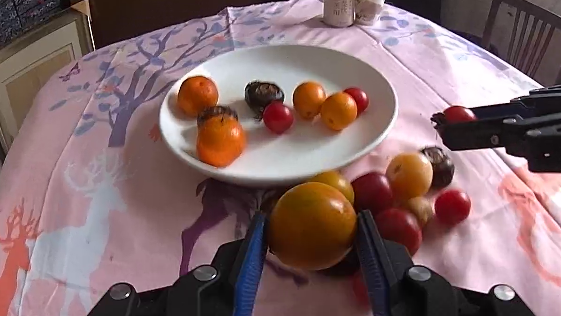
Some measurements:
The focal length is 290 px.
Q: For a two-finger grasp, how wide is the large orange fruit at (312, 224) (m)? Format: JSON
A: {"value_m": 0.035}
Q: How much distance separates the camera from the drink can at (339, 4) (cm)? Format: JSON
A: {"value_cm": 52.7}
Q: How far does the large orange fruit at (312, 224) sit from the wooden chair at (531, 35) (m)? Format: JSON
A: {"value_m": 1.039}
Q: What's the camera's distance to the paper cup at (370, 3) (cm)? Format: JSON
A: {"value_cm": 53.3}
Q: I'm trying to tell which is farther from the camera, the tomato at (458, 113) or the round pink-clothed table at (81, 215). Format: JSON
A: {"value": "round pink-clothed table"}
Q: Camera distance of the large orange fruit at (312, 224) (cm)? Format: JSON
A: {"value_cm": 10.7}
